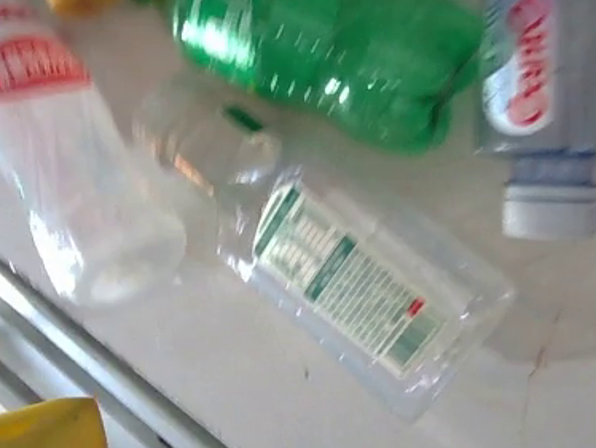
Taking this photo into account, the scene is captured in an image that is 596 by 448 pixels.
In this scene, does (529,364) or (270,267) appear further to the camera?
(529,364)

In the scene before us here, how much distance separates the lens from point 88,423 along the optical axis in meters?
0.092

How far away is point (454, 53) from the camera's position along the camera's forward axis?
0.212m

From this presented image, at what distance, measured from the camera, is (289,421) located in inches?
11.31

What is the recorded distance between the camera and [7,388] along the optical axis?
35.0 centimetres

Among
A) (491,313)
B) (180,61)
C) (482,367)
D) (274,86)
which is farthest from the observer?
(180,61)

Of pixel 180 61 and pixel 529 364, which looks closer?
pixel 529 364

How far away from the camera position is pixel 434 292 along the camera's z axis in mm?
201

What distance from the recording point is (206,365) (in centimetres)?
30.2

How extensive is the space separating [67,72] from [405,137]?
0.155 metres

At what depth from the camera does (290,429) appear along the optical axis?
287mm

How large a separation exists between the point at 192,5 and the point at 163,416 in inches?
7.67

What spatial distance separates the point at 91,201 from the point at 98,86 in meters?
0.090

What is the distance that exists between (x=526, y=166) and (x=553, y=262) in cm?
5.5

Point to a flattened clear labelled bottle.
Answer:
(352,276)

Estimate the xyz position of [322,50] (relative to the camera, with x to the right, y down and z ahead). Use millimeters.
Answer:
(9, -61, 217)

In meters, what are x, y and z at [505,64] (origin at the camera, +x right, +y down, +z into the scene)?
(0.067, -0.052, 0.197)

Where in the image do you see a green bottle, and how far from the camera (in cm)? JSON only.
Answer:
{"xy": [319, 34], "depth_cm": 21.7}

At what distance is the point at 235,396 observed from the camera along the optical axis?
297 mm
